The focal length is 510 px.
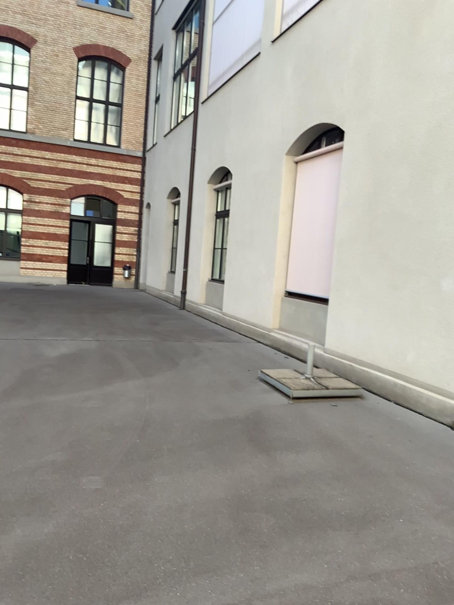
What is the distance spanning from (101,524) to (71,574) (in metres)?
0.40

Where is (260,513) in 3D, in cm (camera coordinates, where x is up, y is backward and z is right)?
(-119, -285, 18)

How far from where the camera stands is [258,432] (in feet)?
13.7

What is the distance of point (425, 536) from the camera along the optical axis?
8.92 feet

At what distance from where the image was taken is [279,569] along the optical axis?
2.35m

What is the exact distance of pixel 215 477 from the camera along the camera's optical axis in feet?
10.7

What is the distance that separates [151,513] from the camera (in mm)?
2770

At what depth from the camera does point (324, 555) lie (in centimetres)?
248

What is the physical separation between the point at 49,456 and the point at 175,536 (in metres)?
1.32

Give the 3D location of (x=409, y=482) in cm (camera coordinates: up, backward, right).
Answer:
(-121, -339, 121)

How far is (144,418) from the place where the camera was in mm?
4328

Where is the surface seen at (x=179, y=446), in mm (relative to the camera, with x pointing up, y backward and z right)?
(-1080, -3756, -357)

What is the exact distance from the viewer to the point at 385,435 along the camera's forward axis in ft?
14.2

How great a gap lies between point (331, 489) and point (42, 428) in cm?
224

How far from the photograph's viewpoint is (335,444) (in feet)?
13.2
